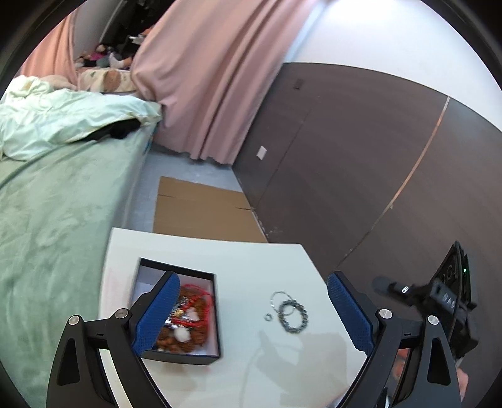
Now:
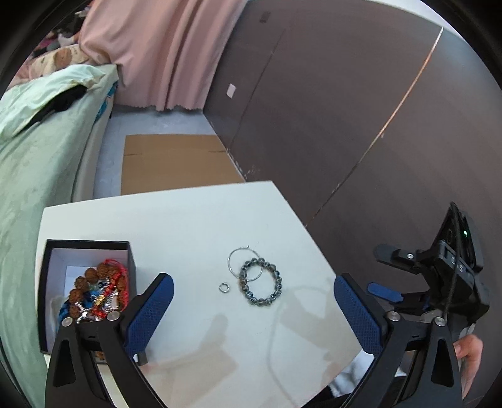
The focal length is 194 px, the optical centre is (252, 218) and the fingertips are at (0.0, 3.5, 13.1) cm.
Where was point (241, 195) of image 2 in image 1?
[276, 252]
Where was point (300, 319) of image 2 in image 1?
[320, 345]
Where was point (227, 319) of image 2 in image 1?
[270, 339]
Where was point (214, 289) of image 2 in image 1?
[261, 317]
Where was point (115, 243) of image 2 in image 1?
[203, 273]
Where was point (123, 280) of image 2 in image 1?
[200, 301]
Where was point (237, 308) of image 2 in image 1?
[277, 333]
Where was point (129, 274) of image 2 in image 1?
[214, 299]
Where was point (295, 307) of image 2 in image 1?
[316, 336]
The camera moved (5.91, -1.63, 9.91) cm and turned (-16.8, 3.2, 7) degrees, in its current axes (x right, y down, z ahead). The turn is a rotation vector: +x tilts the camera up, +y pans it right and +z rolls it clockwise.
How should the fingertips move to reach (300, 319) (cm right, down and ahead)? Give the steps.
Same point in image 1: (320, 345)
Lens distortion: too large to triangulate
Estimated depth ≈ 23.4 cm
Right of the camera ≈ 6.6 cm
Down from the camera ≈ 13.9 cm
Offset = (right, down, depth) - fingertips = (6.6, 13.9, 23.4) - (0.0, 3.5, 13.1) = (6.6, 10.4, 10.3) cm
Between the fingers? no
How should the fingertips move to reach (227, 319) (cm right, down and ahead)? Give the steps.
Same point in image 1: (270, 339)
Lens distortion: too large to triangulate
Estimated depth ≈ 20.4 cm
Right of the camera ≈ -3.0 cm
Down from the camera ≈ 11.8 cm
Offset = (right, down, depth) - fingertips = (-3.0, 11.8, 20.4) - (0.0, 3.5, 13.1) = (-3.0, 8.3, 7.3) cm
Between the fingers? no
